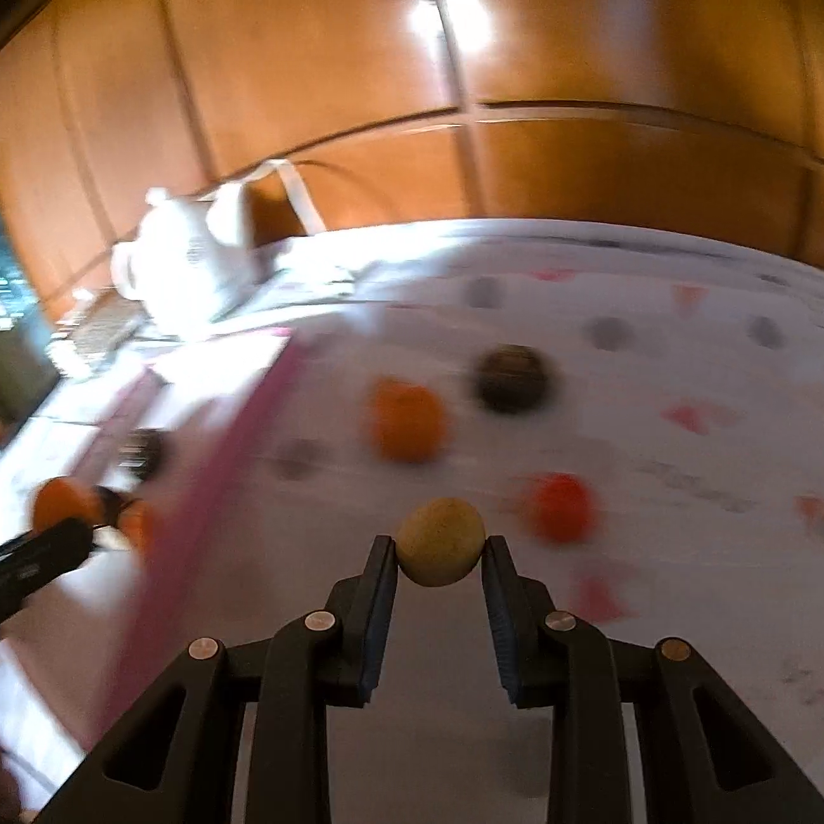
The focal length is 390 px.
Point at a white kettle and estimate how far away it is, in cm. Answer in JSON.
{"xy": [191, 264], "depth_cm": 34.0}
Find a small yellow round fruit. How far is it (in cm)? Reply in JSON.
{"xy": [441, 539], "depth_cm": 11.0}
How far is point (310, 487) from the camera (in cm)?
19.7
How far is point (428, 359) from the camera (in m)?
0.258
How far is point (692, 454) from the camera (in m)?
0.175
